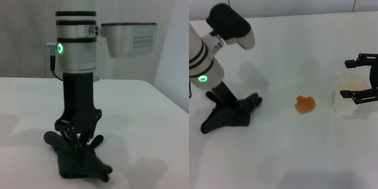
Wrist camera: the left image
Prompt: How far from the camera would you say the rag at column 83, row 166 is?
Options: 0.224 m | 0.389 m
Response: 0.389 m

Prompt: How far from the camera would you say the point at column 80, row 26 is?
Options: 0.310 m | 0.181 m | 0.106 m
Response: 0.310 m

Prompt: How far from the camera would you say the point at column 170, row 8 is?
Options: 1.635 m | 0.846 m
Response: 0.846 m

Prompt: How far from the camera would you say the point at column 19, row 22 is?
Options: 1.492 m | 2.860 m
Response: 1.492 m

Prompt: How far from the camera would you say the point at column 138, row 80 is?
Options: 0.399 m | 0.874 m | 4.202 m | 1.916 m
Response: 0.874 m

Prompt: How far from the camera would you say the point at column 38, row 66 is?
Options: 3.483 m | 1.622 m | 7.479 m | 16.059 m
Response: 1.622 m

